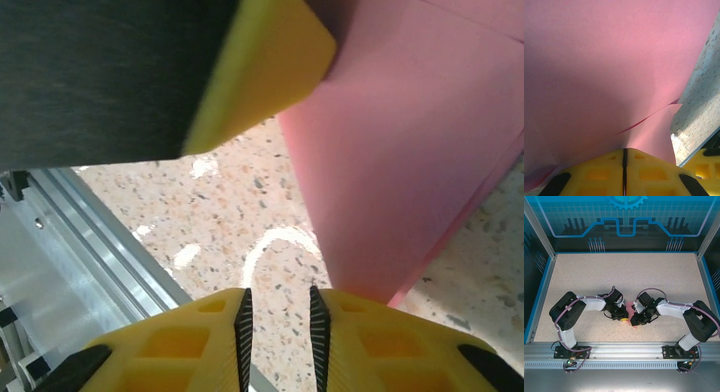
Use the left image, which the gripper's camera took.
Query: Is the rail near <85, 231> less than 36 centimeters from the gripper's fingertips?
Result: yes
